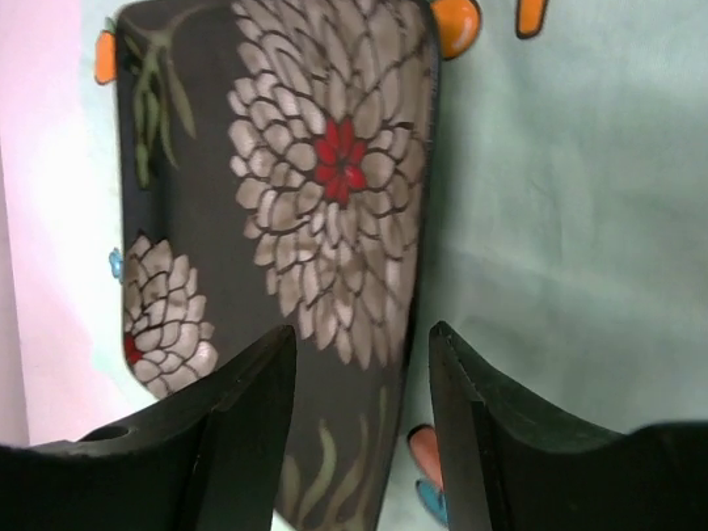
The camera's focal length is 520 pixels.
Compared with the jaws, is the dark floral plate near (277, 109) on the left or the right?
left
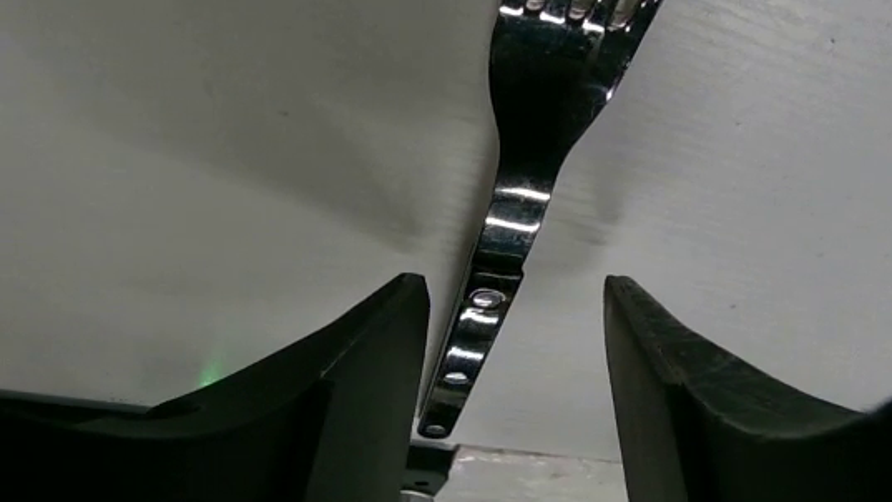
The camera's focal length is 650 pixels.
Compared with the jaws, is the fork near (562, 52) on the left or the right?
right
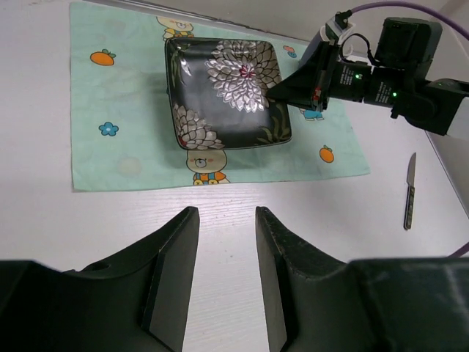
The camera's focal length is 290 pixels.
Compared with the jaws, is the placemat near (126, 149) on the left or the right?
left
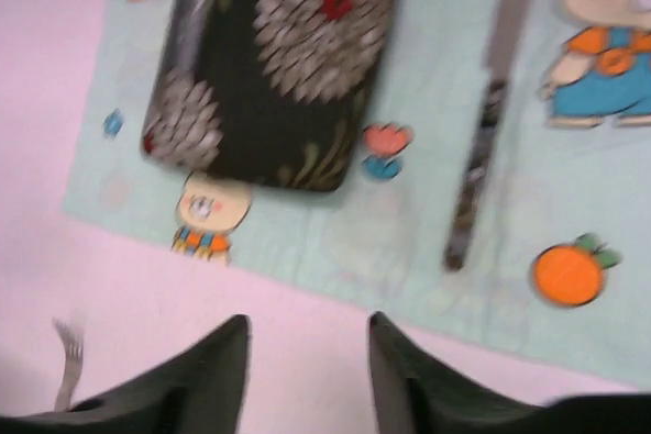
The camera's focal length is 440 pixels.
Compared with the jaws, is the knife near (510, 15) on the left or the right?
right
